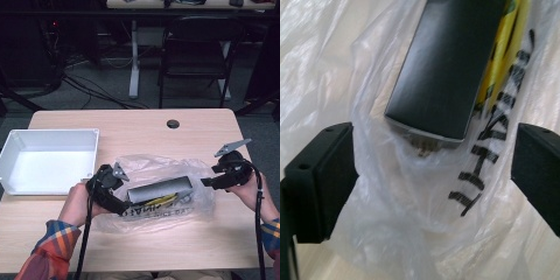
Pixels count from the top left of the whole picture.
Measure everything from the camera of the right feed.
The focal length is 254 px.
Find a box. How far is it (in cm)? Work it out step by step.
Pixel: (449, 64)
Opposite edges: (409, 48), (483, 72)
Size in the image = √((483 − 409)² + (72 − 48)²) = 78 px
Physical size ≈ 4.8 cm
Distance from the camera = focal length × physical size / size in the image = 254 × 4.8 / 78 = 15.6 cm
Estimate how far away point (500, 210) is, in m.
0.186
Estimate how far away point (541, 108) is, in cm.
19.9
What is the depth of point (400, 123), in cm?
15.4
